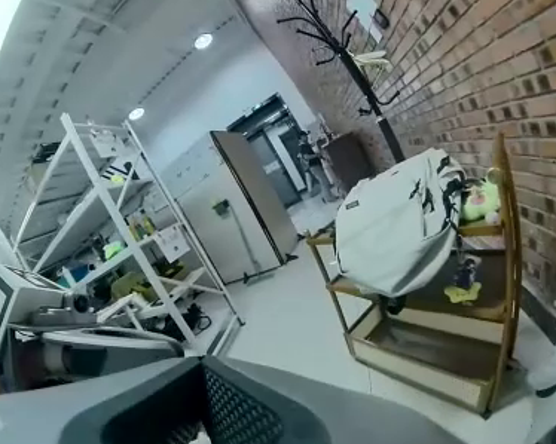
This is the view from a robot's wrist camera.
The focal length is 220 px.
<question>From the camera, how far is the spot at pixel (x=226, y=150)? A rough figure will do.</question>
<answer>The spot at pixel (x=226, y=150) sits about 2.6m away.</answer>
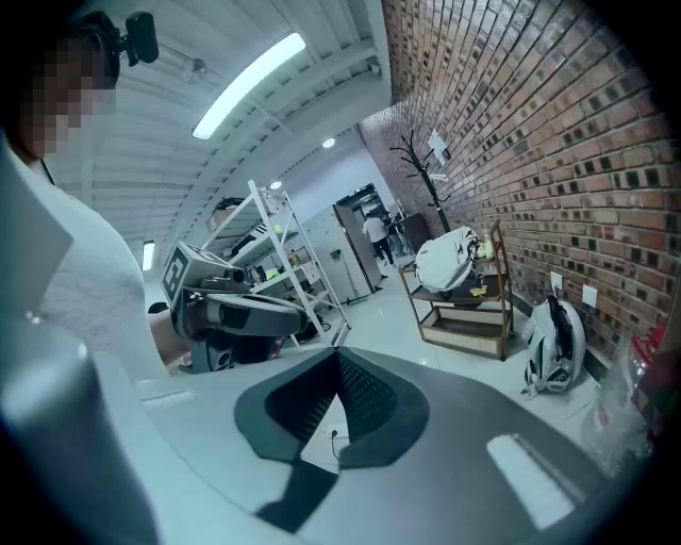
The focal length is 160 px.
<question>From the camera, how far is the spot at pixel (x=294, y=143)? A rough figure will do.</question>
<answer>The spot at pixel (x=294, y=143) sits about 1.8m away.</answer>
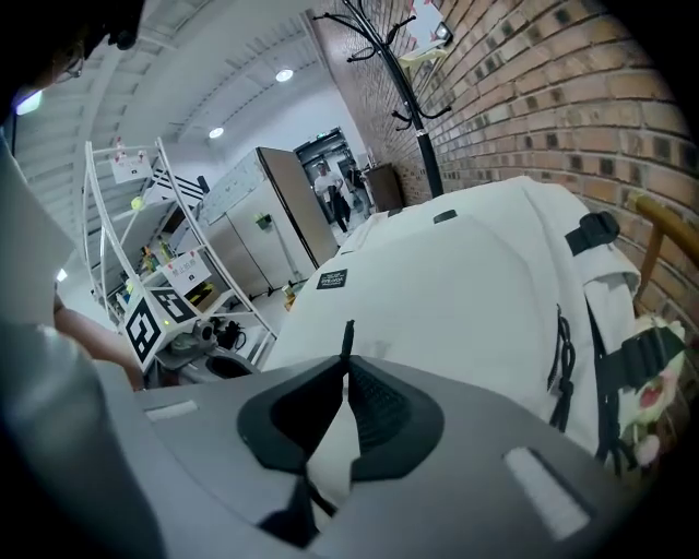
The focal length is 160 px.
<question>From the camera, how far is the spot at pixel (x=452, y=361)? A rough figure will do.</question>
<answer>The spot at pixel (x=452, y=361) sits about 0.1m away.</answer>
